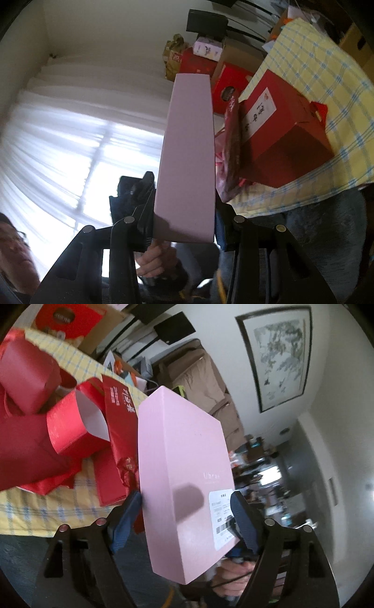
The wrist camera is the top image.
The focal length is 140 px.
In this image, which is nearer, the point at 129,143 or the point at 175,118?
the point at 175,118

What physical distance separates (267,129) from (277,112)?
0.026 metres

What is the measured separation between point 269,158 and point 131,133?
723 millimetres

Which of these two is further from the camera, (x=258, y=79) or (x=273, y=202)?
(x=258, y=79)

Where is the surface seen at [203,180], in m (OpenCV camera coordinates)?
(0.014, 0.018, 0.100)

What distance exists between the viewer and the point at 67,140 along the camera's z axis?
685 mm

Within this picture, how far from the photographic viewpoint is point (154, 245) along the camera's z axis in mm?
208

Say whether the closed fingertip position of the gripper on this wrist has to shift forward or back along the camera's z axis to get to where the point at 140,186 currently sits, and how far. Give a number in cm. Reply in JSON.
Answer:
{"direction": "forward", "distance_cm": 5.1}

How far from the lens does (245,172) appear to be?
0.601 ft

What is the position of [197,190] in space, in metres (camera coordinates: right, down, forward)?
(0.010, 0.025, 0.098)

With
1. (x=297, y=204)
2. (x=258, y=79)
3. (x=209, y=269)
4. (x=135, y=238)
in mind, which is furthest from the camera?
(x=258, y=79)

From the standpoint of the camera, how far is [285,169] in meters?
0.162

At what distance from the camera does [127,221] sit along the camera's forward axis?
3.07 inches

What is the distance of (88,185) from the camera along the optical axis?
2.205 feet

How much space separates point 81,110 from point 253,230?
97.0 cm

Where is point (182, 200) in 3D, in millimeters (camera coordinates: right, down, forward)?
(-1, 31, 95)

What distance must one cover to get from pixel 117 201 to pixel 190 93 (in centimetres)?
16.8

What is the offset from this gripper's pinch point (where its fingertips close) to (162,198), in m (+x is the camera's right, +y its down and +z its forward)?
(-0.016, -0.006, -0.033)

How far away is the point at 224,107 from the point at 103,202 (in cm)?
91.0

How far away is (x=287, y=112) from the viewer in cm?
11.5

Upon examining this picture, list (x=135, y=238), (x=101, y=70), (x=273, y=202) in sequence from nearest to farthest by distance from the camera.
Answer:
(x=135, y=238), (x=273, y=202), (x=101, y=70)

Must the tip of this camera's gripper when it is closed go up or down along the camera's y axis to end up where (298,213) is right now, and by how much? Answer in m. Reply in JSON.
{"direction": "down", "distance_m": 0.050}

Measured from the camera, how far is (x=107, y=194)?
68.4 cm

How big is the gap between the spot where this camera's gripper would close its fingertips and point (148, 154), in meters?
0.664

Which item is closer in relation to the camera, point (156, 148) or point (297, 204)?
point (297, 204)

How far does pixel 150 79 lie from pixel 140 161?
0.558m

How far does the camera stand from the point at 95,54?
0.916 metres
